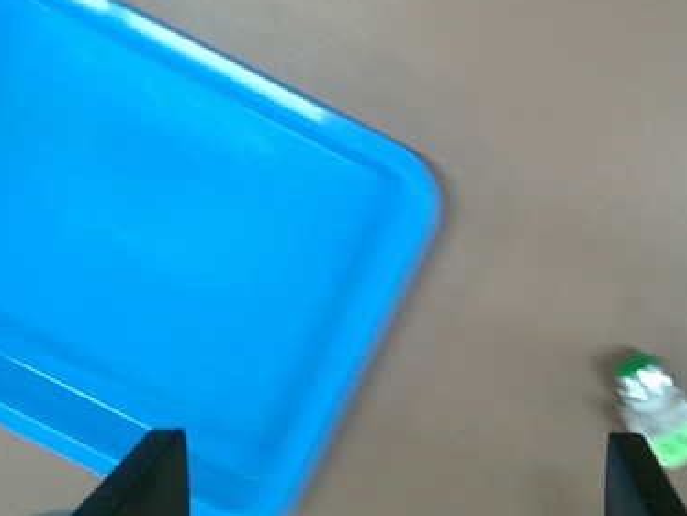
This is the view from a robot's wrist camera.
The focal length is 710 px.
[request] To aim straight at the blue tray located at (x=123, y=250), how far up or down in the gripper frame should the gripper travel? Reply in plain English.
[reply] Approximately 0.3 inches up.
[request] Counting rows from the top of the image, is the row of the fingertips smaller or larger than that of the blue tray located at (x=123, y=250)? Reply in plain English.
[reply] The row number is larger for the fingertips.
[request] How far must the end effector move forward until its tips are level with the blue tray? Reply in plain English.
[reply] 11.2 inches or so.
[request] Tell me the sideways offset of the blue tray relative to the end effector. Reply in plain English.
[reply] 7.5 inches left, approximately.
